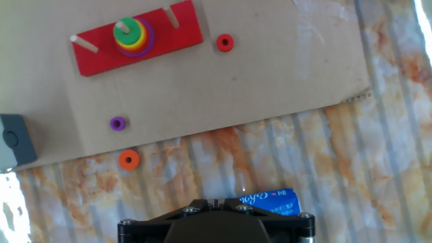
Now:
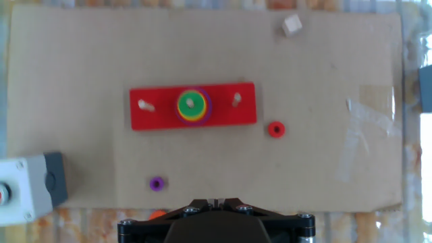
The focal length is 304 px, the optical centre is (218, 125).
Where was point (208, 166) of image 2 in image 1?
[165, 95]
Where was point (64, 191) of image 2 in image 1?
[31, 150]
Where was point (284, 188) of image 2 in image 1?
[246, 100]
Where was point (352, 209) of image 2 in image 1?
[318, 105]
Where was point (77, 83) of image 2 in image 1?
[20, 43]
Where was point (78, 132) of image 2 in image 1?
[32, 91]
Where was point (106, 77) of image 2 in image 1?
[46, 30]
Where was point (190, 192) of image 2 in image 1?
[153, 126]
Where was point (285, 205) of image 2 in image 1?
[251, 117]
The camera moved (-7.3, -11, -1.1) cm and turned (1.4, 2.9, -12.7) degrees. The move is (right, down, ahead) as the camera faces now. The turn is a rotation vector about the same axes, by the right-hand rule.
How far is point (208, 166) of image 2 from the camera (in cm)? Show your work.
Match in image 1: (165, 95)
Lens distortion: small
With the camera's turn undone = (165, 95) rotated by (-1.4, -2.9, 12.7) degrees = (156, 89)
Disparity in y = 89 − 166 = -77 px
Pixels from centre = 89 − 125 = -36 px
Depth = (focal length × move down − pixels from centre × move ahead) / disparity = (304 × (-11) − (-36) × (-1.1)) / (-77) = (-3344 − 39.6) / (-77) = -3383.6 / (-77) = 43.9 cm
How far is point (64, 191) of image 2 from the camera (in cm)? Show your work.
Match in image 1: (31, 150)
Lens distortion: small
With the camera's turn undone = (31, 150) rotated by (-1.4, -2.9, 12.7) degrees = (7, 113)
Disparity in y = 113 − 191 = -78 px
Pixels from centre = 113 − 125 = -12 px
Depth = (focal length × move down − pixels from centre × move ahead) / disparity = (304 × (-11) − (-12) × (-1.1)) / (-78) = (-3344 − 13.2) / (-78) = -3357.2 / (-78) = 43.0 cm
